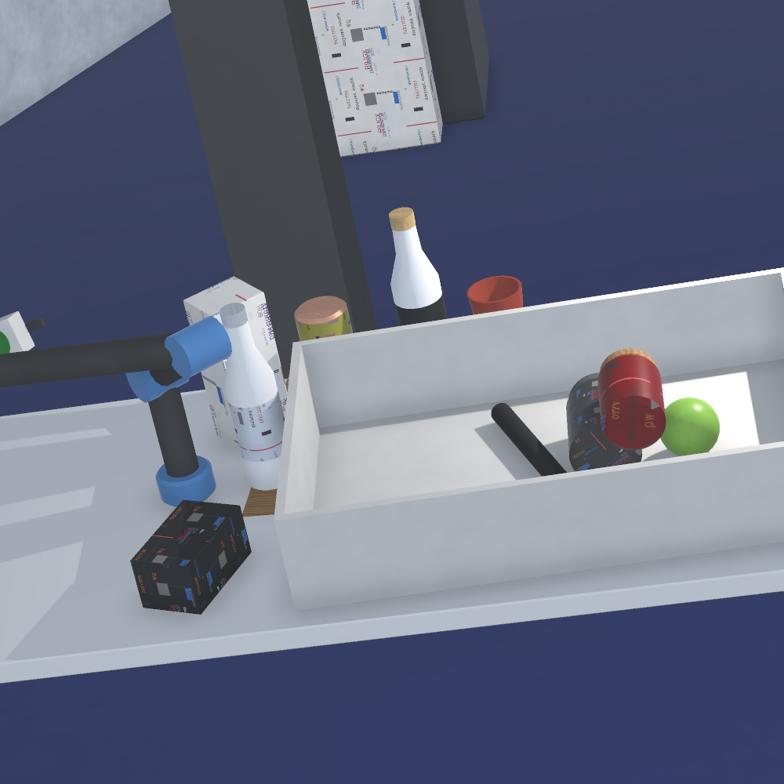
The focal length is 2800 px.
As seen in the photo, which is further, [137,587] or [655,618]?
[655,618]

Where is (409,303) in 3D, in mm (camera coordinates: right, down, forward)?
(21, -108, 3412)

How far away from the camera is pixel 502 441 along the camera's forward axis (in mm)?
3326

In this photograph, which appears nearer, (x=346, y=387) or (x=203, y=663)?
(x=346, y=387)

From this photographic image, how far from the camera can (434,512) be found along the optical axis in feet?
9.941

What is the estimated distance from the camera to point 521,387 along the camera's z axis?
11.149ft

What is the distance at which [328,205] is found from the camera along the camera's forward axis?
475.3 cm

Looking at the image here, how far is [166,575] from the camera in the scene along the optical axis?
3120mm

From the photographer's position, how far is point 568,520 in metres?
3.032

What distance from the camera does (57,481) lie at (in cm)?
344.7

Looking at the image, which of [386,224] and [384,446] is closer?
[384,446]

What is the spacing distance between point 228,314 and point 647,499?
1.811 feet

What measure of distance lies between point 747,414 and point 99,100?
11.954 ft

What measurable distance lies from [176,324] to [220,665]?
1223 millimetres

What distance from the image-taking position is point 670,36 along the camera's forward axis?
6.375 m

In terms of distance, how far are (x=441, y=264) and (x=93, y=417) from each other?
2108 millimetres

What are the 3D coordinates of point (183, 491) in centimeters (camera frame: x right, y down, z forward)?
(-24.8, 11.8, 332.4)

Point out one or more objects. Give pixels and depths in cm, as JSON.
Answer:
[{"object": "bottle", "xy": [252, 401], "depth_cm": 327.3}]
